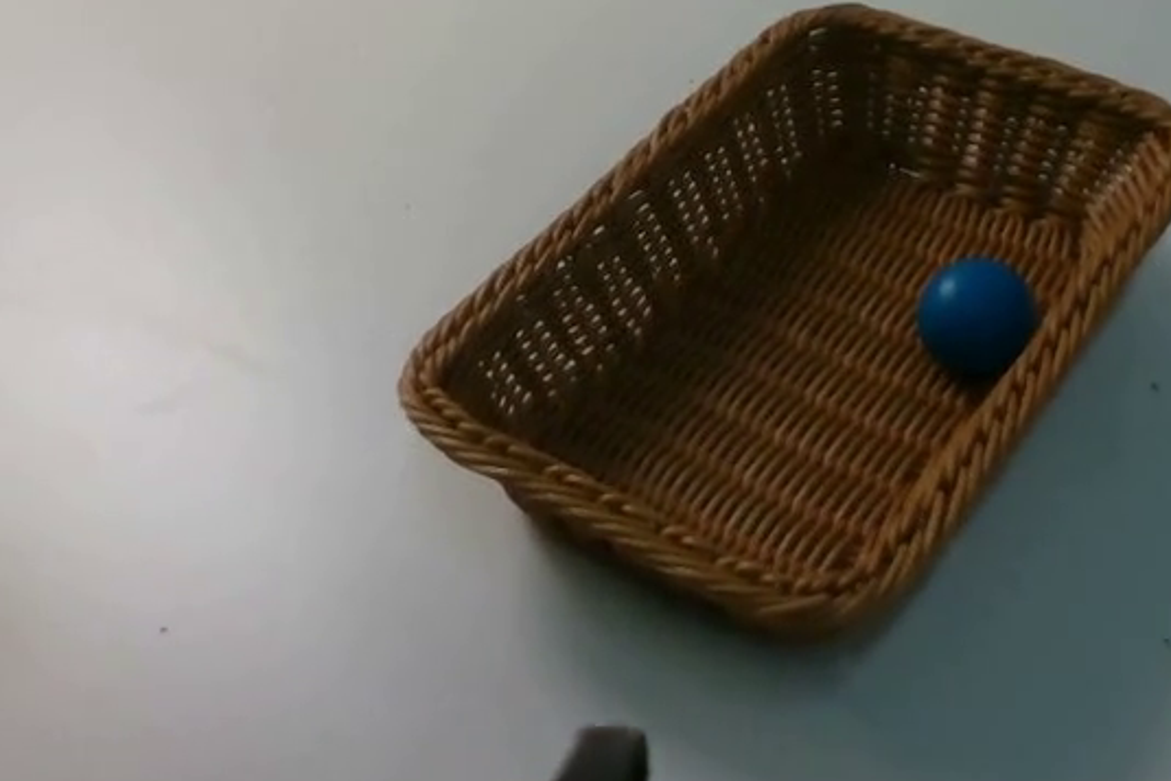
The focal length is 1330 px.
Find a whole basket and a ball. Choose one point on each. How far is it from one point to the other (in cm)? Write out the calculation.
Whole basket: pixel (635, 276), depth ≈ 53.5 cm
Ball: pixel (975, 313), depth ≈ 49.4 cm
Offset in the image plane ≈ 12.9 cm
Depth offset = 53.5 − 49.4 = 4.1 cm
Straight-line distance = √(offset in the image plane² + depth offset²) = √(12.9² + 4.1²) = 13.5 cm
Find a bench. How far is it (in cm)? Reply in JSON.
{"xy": [219, 167], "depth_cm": 63.0}
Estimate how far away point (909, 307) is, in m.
0.551
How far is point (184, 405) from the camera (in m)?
0.529
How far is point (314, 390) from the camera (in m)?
0.533
